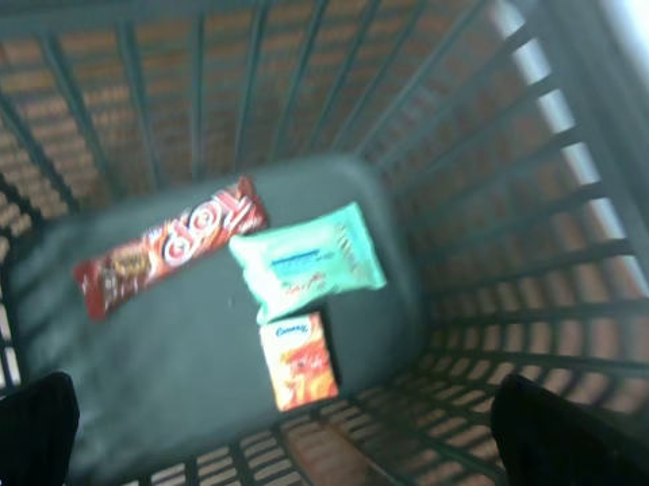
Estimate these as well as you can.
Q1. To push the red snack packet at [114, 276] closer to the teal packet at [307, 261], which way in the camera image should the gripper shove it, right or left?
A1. right

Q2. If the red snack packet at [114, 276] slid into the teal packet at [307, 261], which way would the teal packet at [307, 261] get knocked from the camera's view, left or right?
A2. right

